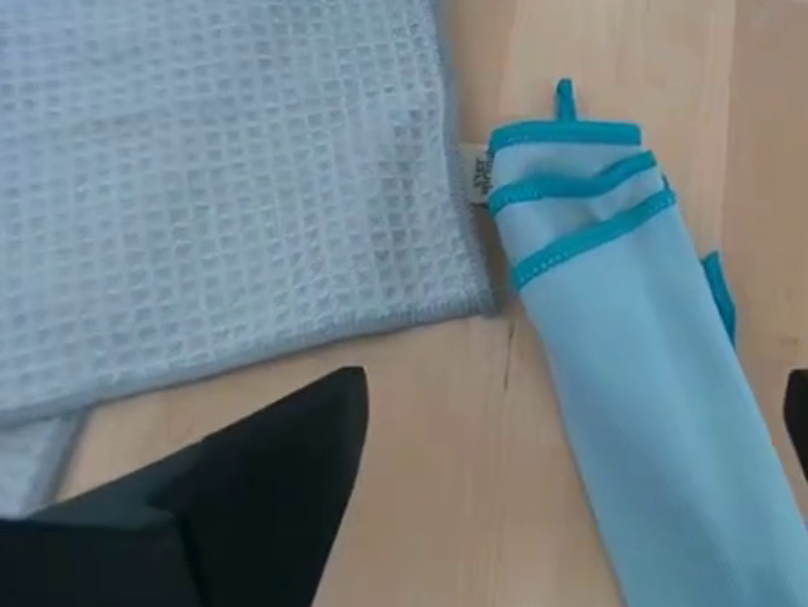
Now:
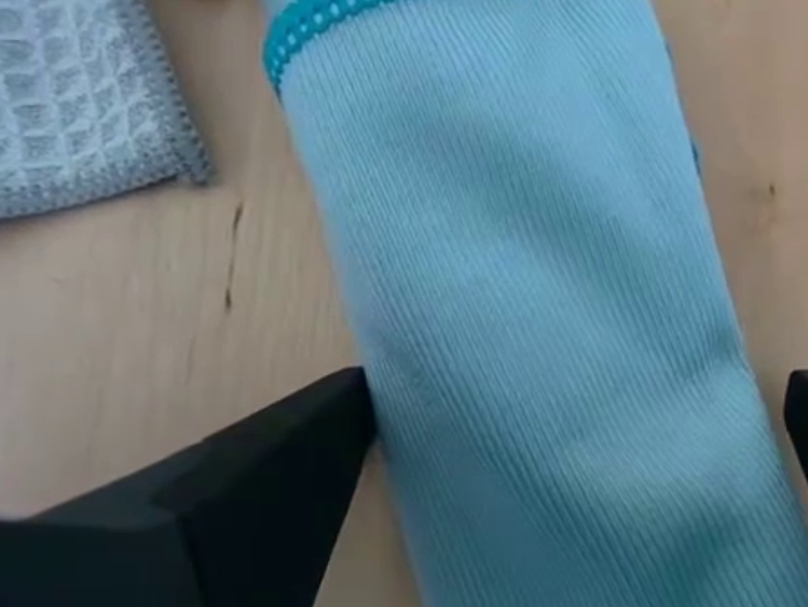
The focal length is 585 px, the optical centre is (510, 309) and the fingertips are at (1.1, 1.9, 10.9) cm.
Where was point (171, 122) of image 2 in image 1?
[484, 283]
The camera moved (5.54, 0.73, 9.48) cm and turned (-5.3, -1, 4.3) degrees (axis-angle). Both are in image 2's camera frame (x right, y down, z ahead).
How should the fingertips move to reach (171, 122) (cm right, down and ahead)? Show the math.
Match in image 1: (484, 283)
Lens distortion: small
Without the rotation = (484, 283) rotated by (5.3, 1, -4.3) degrees = (490, 230)
Parallax in x = 490 − 171 = 319 px
Pixels from centre = 490 − 510 = -20 px
Depth = (focal length × move right − pixels from centre × move ahead) ÷ parallax = (585 × 5.54 − (-20) × 9.48) ÷ 319 = (3240.9 − (-189.6)) ÷ 319 = 3430.5 ÷ 319 = 10.8 cm
Right of the camera = (x − centre x) × depth ÷ focal length = (171 − 510) × 10.8 ÷ 585 = -6.3 cm
Down from the camera = (y − centre y) × depth ÷ focal length = (122 − 309) × 10.8 ÷ 585 = -3.5 cm
Offset = (right, down, depth) − fingertips = (-6.3, -3.5, 10.8) − (1.1, 1.9, 10.9) = (-7.4, -5.4, -0.1) cm
Would the fingertips close on that exact spot? no
